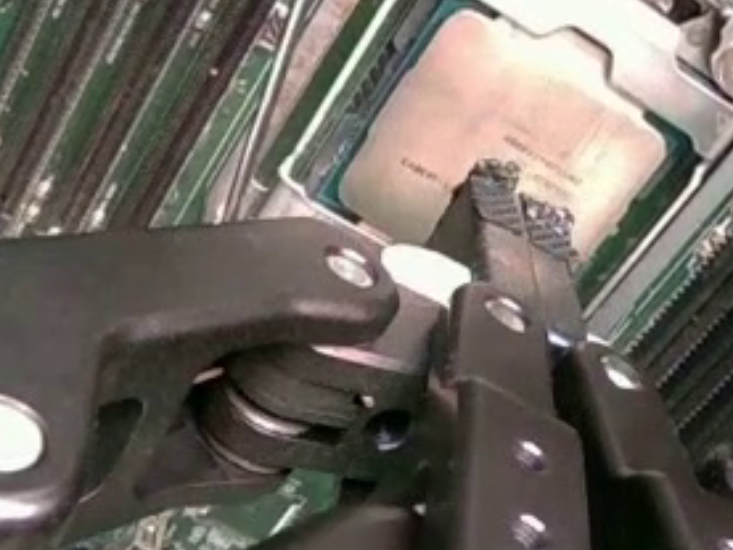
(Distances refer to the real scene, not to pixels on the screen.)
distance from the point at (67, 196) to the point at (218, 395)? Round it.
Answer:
A straight line from the point at (67, 196) to the point at (218, 395) would be 3 in long.
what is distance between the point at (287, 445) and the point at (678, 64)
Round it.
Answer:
The estimated distance from the point at (678, 64) to the point at (287, 445) is 4 in.
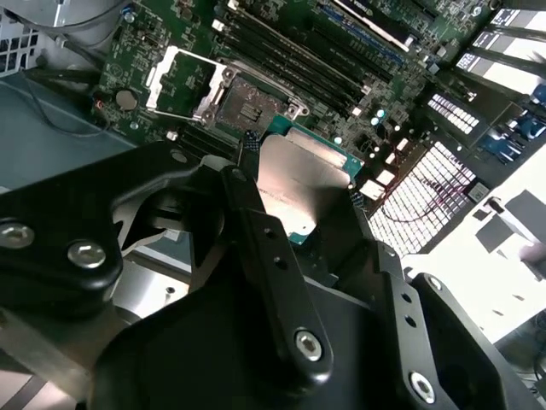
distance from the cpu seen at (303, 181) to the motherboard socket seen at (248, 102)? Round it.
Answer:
A straight line from the cpu seen at (303, 181) to the motherboard socket seen at (248, 102) would be 8 in long.
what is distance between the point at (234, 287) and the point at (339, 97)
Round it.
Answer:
The estimated distance from the point at (339, 97) to the point at (234, 287) is 12 in.
